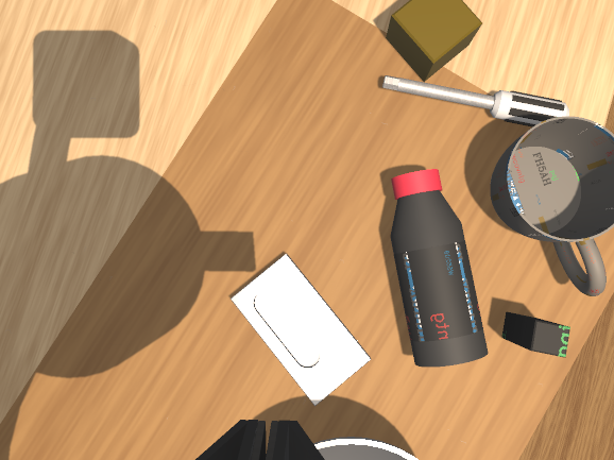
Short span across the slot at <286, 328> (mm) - 16 mm
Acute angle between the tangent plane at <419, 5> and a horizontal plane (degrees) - 0°
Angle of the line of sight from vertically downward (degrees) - 4°
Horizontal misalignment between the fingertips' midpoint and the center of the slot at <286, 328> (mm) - 19 mm
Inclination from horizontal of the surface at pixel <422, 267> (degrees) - 26°
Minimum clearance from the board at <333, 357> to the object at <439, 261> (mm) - 27 mm
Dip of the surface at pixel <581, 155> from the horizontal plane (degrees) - 81°
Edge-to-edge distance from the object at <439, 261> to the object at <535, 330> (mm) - 16 mm
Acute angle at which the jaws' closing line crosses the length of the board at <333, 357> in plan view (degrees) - 50°
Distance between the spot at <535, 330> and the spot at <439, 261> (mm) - 65 mm
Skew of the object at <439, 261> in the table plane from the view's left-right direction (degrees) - 80°
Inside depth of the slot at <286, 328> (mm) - 5 mm
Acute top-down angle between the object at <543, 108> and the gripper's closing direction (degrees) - 11°
